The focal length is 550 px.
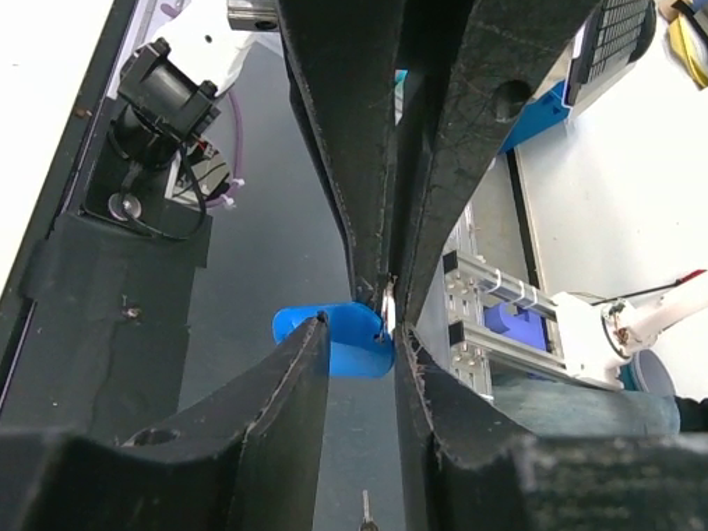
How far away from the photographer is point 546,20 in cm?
8.6

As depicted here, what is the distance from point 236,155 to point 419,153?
57.5cm

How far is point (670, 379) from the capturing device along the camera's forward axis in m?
1.982

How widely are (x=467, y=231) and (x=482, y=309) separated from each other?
0.134 metres

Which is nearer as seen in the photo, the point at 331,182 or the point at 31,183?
the point at 331,182

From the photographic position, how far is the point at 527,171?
2.887 meters

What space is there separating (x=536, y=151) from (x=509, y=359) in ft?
7.516

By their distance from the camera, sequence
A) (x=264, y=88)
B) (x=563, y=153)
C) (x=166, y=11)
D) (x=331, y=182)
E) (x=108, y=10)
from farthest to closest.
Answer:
(x=563, y=153)
(x=264, y=88)
(x=166, y=11)
(x=108, y=10)
(x=331, y=182)

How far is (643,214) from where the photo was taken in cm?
229.6

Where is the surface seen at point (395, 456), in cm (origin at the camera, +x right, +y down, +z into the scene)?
(4.9, 22.1, 63.3)

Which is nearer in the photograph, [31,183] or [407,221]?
[407,221]

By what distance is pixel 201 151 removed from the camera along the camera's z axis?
2.028 ft

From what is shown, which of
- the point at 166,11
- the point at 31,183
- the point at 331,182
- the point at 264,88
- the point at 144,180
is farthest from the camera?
the point at 264,88

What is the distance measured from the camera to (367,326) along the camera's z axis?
0.141 metres

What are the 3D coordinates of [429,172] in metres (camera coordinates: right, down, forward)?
(0.016, -0.019, 0.114)

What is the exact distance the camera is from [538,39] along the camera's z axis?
0.294 feet

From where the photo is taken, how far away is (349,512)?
0.565 metres

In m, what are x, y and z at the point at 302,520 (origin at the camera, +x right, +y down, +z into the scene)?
(-0.011, 0.053, 0.115)

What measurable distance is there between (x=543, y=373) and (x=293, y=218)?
48.9 centimetres

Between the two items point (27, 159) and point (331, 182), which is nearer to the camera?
point (331, 182)

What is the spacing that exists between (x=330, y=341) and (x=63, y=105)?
517 millimetres

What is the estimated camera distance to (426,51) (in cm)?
10.5

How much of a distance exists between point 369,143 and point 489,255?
2.472 meters
